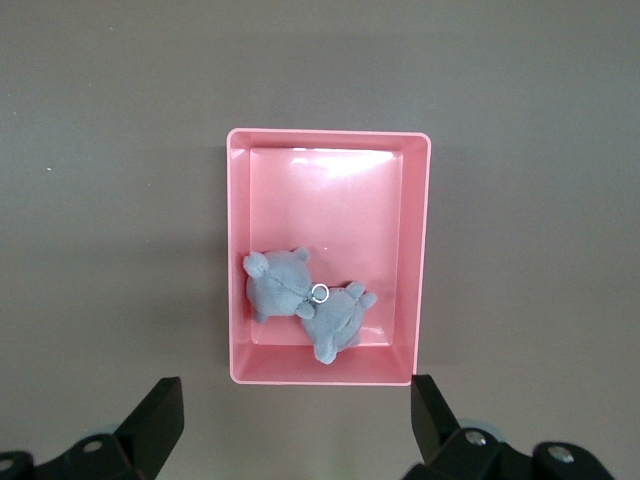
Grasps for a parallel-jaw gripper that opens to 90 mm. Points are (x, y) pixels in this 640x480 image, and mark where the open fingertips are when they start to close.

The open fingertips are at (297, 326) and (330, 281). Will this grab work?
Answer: Yes

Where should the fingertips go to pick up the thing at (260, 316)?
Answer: [[295, 327], [318, 269]]

